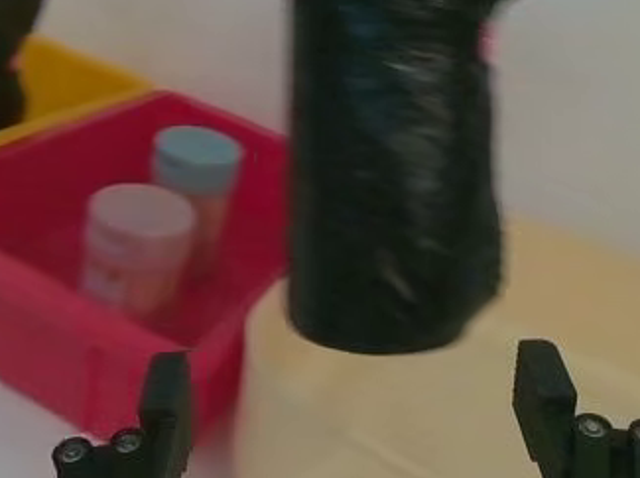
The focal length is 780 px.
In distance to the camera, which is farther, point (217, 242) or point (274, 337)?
point (217, 242)

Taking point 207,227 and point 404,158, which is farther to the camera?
point 207,227

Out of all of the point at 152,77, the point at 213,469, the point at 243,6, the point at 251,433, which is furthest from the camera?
the point at 152,77

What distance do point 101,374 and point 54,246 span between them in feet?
0.53

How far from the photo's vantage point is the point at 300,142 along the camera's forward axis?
0.569 ft

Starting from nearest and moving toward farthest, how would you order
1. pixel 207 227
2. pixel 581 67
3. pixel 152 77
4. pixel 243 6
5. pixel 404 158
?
pixel 404 158, pixel 207 227, pixel 581 67, pixel 243 6, pixel 152 77

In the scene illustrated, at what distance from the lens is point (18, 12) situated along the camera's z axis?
47.2cm

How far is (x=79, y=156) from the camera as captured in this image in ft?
1.55

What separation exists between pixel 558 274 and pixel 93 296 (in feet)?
0.94

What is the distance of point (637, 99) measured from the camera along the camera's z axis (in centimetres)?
49.1

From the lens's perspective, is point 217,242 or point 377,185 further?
point 217,242

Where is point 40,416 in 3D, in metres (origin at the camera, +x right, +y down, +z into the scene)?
(-0.127, 0.080, 0.357)

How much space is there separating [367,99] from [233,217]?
15.29 inches

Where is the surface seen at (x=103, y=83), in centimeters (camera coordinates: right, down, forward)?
(-15.5, -11.2, 55.1)

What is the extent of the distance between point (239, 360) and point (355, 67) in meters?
0.20

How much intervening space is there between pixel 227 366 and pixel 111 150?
0.751ft

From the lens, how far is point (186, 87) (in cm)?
60.9

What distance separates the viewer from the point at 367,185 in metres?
0.17

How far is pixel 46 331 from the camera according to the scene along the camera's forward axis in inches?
13.14

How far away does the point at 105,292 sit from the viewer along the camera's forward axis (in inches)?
14.42

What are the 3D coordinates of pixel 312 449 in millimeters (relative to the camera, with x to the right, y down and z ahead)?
(-3, 78, 295)

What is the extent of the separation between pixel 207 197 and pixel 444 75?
0.29 meters

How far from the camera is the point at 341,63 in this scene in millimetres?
163
